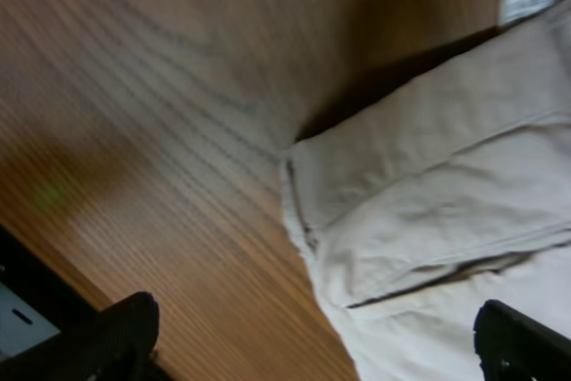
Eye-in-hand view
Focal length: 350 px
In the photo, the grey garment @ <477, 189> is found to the right of the gripper.
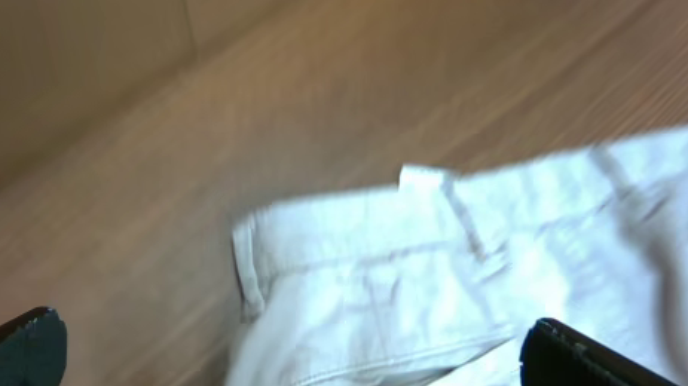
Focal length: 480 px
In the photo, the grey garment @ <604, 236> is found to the right of the gripper.
